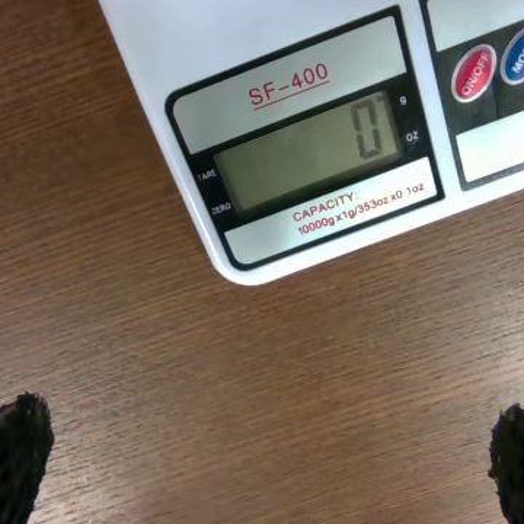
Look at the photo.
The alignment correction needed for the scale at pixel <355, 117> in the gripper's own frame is 22 mm right and 50 mm up.
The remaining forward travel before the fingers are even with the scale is 68 mm.
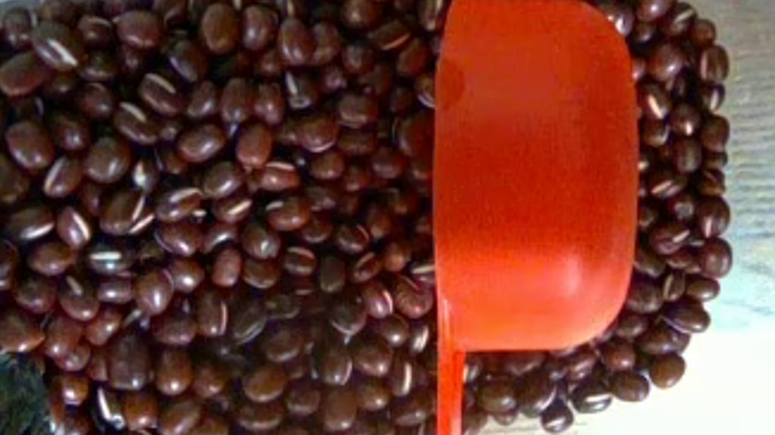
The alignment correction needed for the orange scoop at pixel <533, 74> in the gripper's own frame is 15 mm right and 32 mm up.
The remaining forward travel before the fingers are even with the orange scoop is 29 mm.
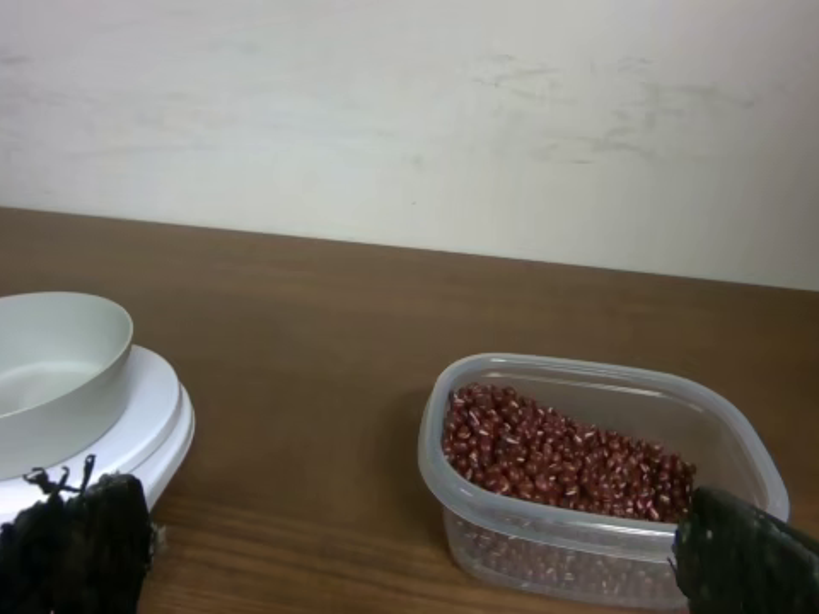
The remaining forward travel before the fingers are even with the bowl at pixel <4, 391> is 193 mm.
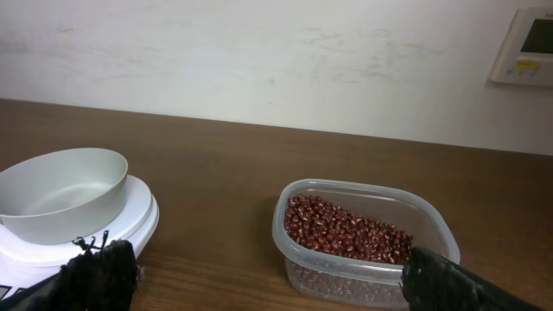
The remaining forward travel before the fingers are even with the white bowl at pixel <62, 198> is 194 mm.
